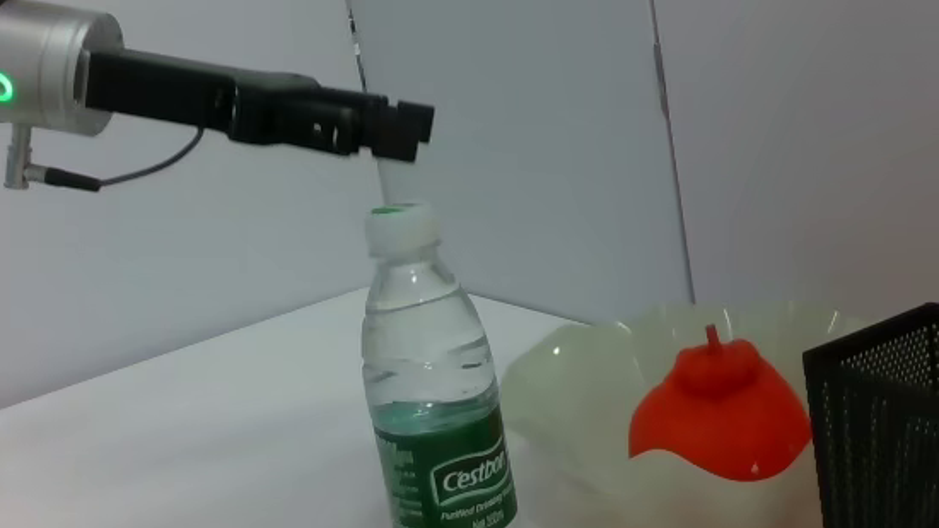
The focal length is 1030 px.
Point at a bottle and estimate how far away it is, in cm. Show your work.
Pixel: (429, 371)
Edges: (371, 412), (497, 390)
Span in pixels = sqrt((497 - 371)^2 + (412 - 390)^2) = 128 px
Real span: about 5.8 cm
Distance from the camera = focal length * real span / span in pixels = 1030 * 5.8 / 128 = 46.7 cm
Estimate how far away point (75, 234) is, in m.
0.908
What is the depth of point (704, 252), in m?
0.687
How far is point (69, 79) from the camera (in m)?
0.447
